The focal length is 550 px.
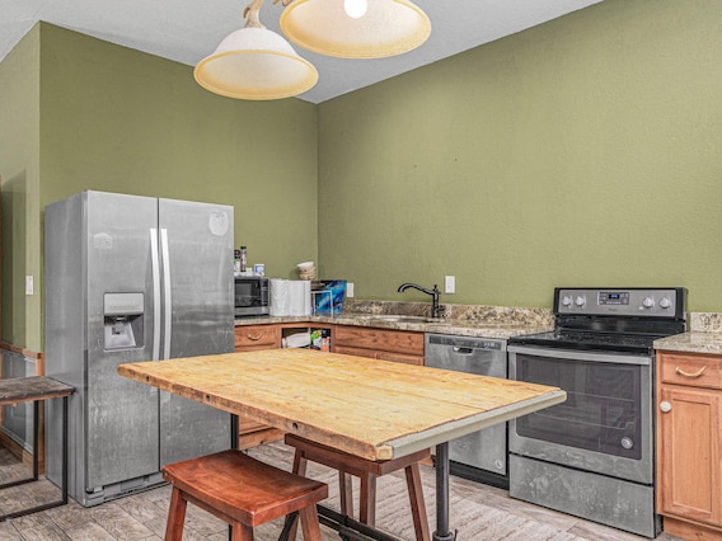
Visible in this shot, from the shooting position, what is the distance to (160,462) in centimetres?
325

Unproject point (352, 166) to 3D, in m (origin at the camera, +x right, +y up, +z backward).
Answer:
(-0.07, 0.91, -4.85)

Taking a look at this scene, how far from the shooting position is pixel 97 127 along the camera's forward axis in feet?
12.5

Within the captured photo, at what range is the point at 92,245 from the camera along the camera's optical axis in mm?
3027

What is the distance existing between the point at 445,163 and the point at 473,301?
106 centimetres

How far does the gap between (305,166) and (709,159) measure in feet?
10.7

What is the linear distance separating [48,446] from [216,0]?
2.86 meters

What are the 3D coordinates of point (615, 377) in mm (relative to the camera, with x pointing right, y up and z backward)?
(1205, -508, -2574)

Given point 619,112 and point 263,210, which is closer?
point 619,112

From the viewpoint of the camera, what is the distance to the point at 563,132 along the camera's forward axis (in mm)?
3427

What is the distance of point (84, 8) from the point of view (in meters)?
3.38

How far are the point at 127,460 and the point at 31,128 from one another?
223 cm

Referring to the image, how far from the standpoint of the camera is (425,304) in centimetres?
421

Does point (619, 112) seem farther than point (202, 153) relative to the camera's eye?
No

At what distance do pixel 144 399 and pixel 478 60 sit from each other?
10.3ft

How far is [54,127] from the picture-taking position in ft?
11.8

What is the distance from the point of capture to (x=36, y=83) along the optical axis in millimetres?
3582

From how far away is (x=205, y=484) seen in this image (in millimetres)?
1733

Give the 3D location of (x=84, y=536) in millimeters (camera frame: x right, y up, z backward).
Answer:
(-1302, -1255, -2608)

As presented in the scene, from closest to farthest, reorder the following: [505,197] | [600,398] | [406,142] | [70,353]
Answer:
[600,398] < [70,353] < [505,197] < [406,142]

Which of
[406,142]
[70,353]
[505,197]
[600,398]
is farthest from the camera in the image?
[406,142]

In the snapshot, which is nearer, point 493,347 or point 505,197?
point 493,347

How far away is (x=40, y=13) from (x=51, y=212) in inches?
49.2
